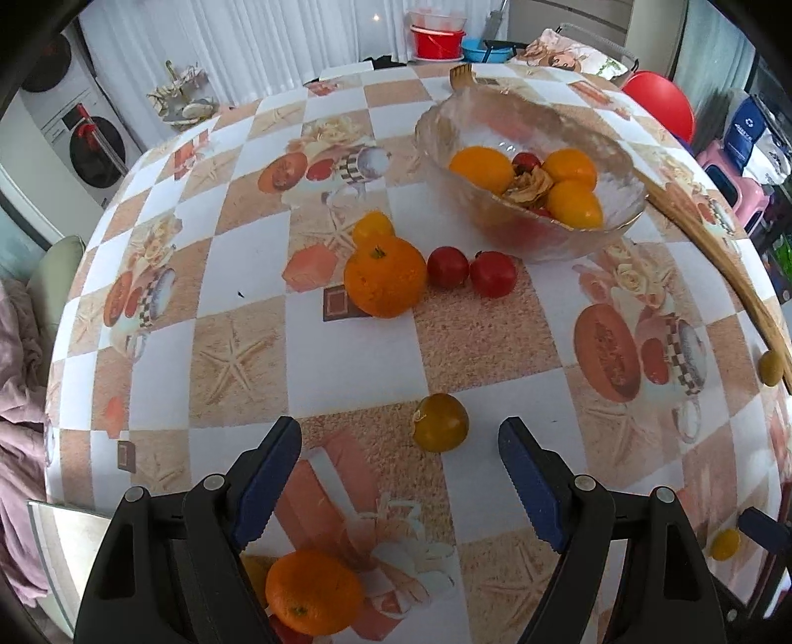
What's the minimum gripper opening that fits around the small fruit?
2.1 cm

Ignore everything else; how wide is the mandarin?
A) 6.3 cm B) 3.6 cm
B) 3.6 cm

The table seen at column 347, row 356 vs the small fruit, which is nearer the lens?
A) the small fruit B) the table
A) the small fruit

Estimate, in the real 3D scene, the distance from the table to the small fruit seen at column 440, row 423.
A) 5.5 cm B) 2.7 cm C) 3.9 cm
A) 5.5 cm

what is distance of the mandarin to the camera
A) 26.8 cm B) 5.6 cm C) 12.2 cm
C) 12.2 cm

